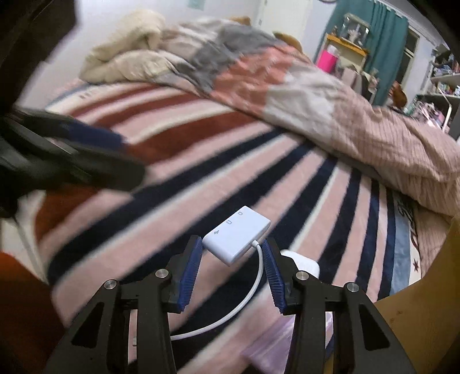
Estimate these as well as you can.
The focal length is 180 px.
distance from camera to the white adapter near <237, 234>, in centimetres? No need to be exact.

12 cm.

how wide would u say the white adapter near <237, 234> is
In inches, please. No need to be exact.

1 in.

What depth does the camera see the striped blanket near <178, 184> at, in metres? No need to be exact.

0.21 m.

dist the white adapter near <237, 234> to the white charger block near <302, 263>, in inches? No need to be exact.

4 in.

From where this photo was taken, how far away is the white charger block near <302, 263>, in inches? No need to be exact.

6 in.

